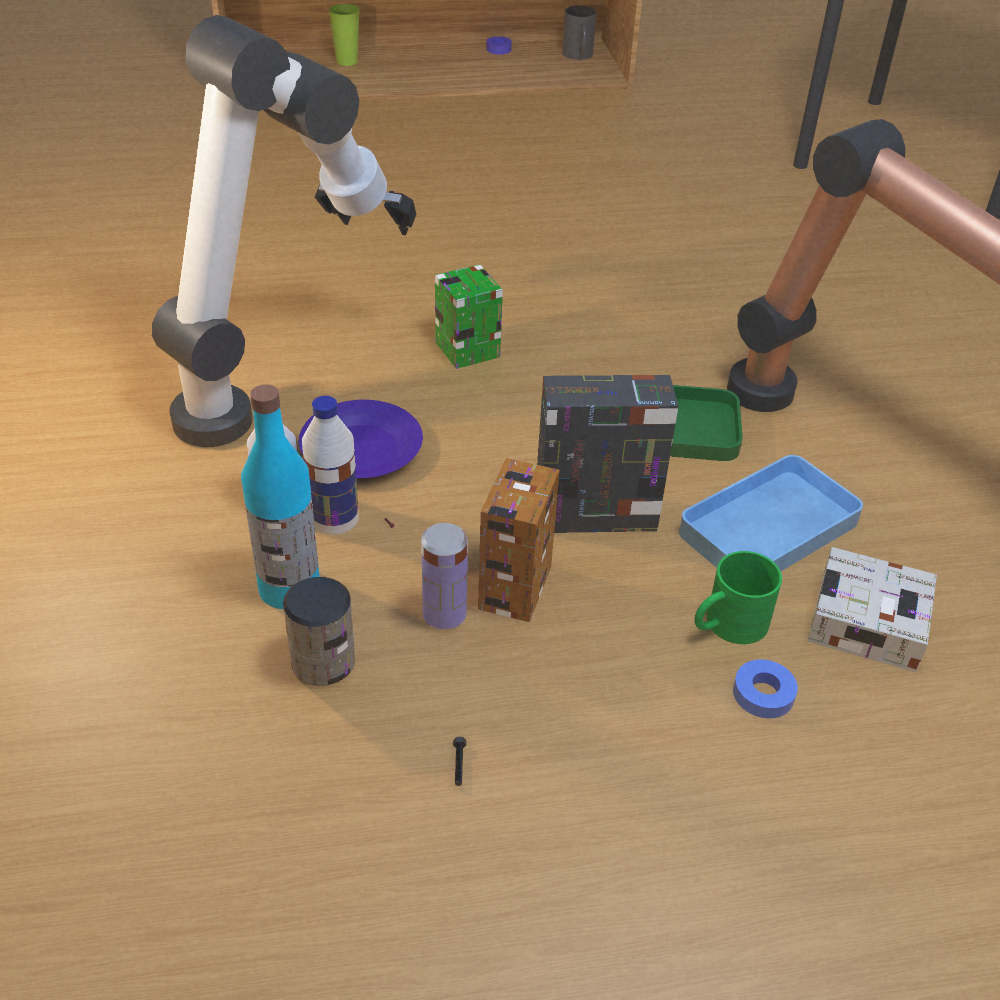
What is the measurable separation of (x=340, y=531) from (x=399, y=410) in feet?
0.801

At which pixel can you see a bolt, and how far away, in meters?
(459, 747), 1.288 meters

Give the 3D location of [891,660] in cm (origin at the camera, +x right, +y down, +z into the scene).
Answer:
(46.2, 19.0, 139.9)

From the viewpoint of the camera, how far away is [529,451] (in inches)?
65.94

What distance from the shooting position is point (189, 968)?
1.107 m

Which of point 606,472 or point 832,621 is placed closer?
point 832,621

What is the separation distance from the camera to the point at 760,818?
1245 millimetres

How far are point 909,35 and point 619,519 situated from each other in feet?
6.401

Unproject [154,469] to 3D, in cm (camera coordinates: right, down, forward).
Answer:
(-47.3, -4.2, 162.2)

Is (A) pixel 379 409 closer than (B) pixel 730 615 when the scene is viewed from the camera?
No

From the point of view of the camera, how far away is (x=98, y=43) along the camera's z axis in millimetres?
2688

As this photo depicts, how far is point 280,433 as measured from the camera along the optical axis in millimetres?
1293

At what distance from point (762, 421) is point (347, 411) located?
0.607 metres

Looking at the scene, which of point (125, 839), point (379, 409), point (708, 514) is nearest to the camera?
point (125, 839)

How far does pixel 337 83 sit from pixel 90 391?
61.5 cm

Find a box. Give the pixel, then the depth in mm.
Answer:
[517,539], 1350 mm

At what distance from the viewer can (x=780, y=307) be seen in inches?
64.93

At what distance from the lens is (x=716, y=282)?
202.0 centimetres

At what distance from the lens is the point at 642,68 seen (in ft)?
8.789
